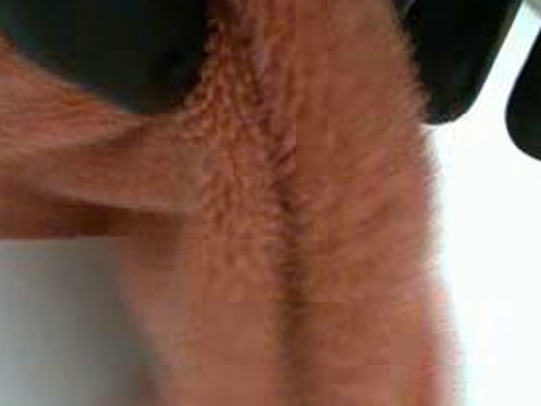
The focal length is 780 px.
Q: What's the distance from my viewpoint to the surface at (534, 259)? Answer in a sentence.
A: From the viewpoint of this photo, the surface at (534, 259) is 40.6 centimeters away.
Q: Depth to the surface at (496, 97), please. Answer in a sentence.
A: The distance between the lens and the surface at (496, 97) is 53.3 centimeters.
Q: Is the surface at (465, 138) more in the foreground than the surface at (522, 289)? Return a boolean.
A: false
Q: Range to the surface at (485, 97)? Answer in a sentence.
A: By my estimate, the surface at (485, 97) is 52.2 centimeters from the camera.
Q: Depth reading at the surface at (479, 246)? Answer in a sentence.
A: Measured from the camera, the surface at (479, 246) is 39.4 centimeters away.
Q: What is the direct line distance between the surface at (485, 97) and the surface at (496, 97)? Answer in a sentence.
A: The straight-line distance between the surface at (485, 97) and the surface at (496, 97) is 1.6 centimeters.
